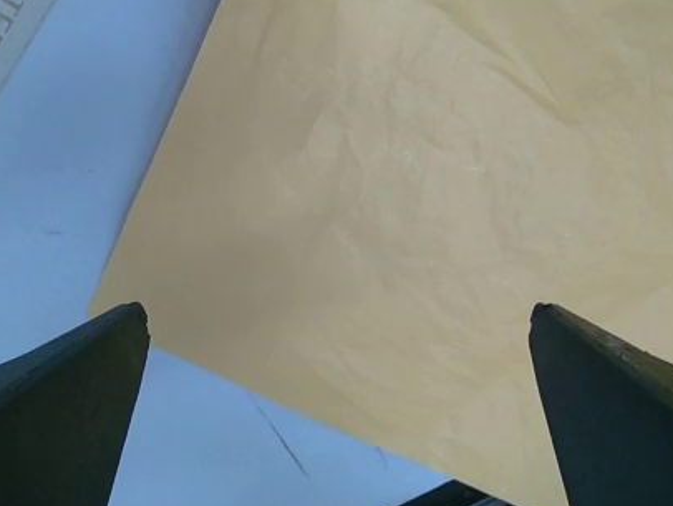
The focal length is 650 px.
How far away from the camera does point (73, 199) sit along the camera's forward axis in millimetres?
280

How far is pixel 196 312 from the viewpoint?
298 millimetres

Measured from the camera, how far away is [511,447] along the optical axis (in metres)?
0.333

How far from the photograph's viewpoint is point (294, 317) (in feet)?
0.985

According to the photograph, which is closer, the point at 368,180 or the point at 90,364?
the point at 90,364

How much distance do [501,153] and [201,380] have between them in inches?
6.85

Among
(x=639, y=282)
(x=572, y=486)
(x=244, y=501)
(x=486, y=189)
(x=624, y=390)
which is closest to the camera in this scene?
(x=624, y=390)

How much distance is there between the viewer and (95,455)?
0.394 ft

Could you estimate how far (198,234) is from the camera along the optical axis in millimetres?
285

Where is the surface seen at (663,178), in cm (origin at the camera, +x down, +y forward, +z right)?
(-3.4, 29.3, 14.9)

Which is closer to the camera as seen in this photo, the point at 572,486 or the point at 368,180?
the point at 572,486

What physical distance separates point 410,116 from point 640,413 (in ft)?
0.644

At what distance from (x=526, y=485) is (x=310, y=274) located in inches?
6.52

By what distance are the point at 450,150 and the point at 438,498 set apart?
7.30 inches

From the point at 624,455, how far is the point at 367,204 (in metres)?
0.194

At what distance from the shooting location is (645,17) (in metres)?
0.270

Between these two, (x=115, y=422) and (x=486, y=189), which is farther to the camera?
(x=486, y=189)

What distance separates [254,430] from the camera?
32.3 cm

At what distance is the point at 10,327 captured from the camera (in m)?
0.297

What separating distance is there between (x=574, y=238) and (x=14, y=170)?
24.9 centimetres

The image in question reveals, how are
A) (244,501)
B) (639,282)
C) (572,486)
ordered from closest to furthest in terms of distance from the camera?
(572,486) < (639,282) < (244,501)

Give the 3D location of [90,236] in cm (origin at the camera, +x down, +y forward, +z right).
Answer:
(-0.7, 28.6, -10.8)

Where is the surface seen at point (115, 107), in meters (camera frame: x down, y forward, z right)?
(-0.060, 0.269, -0.092)
